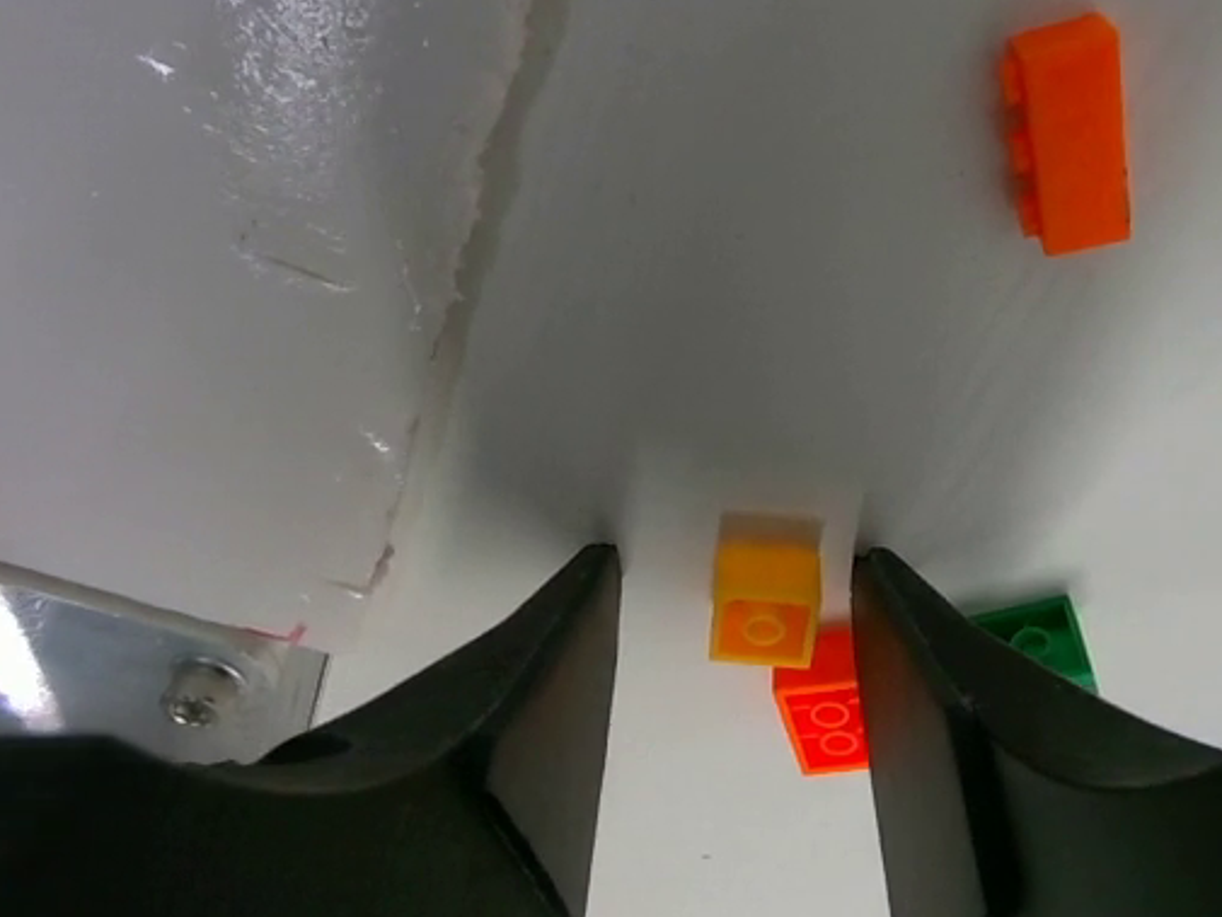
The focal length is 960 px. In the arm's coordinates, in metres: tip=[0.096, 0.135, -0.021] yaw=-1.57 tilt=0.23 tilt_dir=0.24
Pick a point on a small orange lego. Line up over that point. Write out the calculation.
Small orange lego: pixel (768, 584)
Where the gripper would land: (733, 563)
Offset right in the picture: about 0.006 m
Offset up in the picture: about 0.002 m
Picture right, in the arm's axes = (cos(yaw), sin(yaw)) = (cos(-1.57), sin(-1.57)) = (0.001, -1.000)
Picture up, in the arm's axes = (-sin(yaw), cos(yaw)) = (1.000, 0.001)
Move = offset right * picture right + offset up * picture up = 0.006 * (0.001, -1.000) + 0.002 * (1.000, 0.001) = (0.002, -0.006) m
Target = tip + move = (0.096, 0.135) + (0.002, -0.006) = (0.098, 0.129) m
Length of the move = sqrt(0.002^2 + (-0.006)^2) = 0.006 m
Lined up already (within 0.02 m)? 0.006 < 0.02, so yes
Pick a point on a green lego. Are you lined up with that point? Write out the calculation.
Green lego: pixel (1041, 630)
Where the gripper would land: (733, 563)
Offset right in the picture: about 0.048 m
Offset up in the picture: about -0.008 m
Picture right, in the arm's axes = (cos(yaw), sin(yaw)) = (cos(-1.57), sin(-1.57)) = (0.001, -1.000)
Picture up, in the arm's axes = (-sin(yaw), cos(yaw)) = (1.000, 0.001)
Move = offset right * picture right + offset up * picture up = 0.048 * (0.001, -1.000) + (-0.008) * (1.000, 0.001) = (-0.008, -0.048) m
Target = tip + move = (0.096, 0.135) + (-0.008, -0.048) = (0.088, 0.087) m
Length of the move = sqrt((-0.008)^2 + (-0.048)^2) = 0.049 m
Lined up (within 0.02 m)? 0.049 >= 0.02, so no
